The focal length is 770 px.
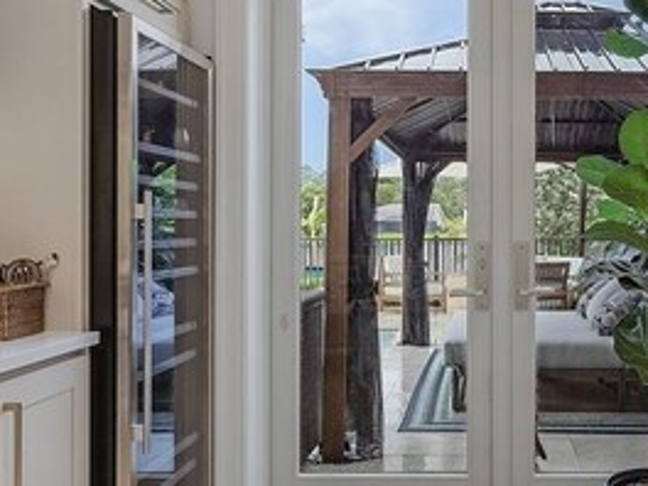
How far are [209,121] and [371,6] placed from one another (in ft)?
2.64

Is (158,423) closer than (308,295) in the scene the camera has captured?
Yes

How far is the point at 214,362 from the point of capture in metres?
2.87

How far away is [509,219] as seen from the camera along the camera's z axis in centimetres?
295

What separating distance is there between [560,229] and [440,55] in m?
0.84

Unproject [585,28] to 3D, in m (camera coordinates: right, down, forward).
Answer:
(1.04, -0.86, 2.90)

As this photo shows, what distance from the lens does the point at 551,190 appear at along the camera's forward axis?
9.60ft

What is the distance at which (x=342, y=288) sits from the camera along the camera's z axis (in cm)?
313

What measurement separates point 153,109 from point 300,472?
61.5 inches

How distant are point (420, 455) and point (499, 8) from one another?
1.80m

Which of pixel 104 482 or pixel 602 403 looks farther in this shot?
pixel 602 403

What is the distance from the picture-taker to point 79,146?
7.21ft

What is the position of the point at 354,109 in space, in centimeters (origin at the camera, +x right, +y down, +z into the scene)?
(14, -54, 308)

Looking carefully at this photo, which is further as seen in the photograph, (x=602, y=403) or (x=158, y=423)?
(x=602, y=403)

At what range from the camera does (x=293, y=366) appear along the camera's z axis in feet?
10.3

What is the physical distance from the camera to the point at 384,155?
3.07 meters

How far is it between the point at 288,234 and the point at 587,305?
122 cm

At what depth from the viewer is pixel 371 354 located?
3.12 meters

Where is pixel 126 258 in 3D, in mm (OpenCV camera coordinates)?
(-512, 41, 2208)

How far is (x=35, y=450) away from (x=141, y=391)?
358 millimetres

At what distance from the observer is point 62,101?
2206 millimetres
